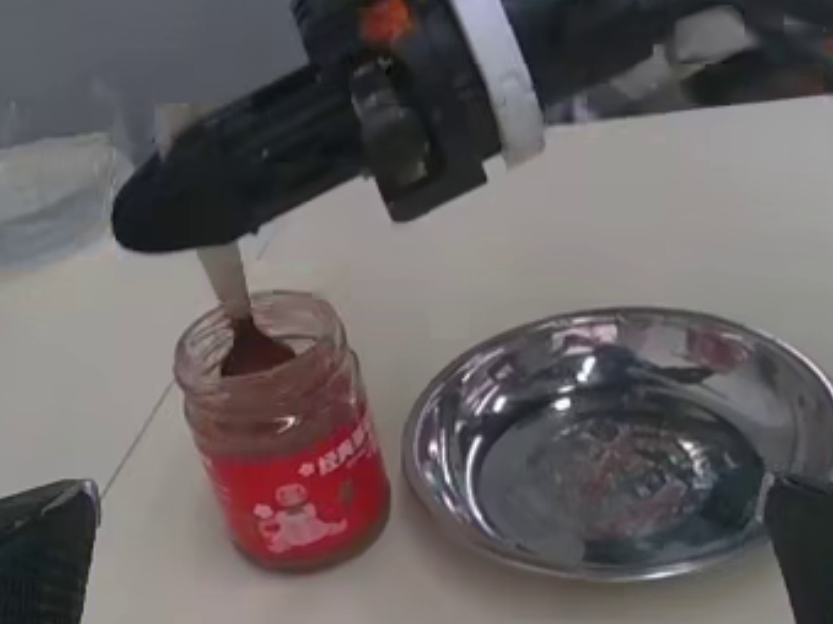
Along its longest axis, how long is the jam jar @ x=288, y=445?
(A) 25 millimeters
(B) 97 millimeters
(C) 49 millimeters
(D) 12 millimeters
B
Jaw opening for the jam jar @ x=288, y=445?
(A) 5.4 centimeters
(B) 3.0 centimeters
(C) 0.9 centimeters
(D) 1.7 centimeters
A
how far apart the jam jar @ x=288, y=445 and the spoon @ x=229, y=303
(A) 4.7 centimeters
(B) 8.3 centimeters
A
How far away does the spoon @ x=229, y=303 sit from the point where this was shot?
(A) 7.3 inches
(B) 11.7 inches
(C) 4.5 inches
B
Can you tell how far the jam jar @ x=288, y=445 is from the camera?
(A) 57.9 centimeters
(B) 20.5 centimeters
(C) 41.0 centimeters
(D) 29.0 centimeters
D
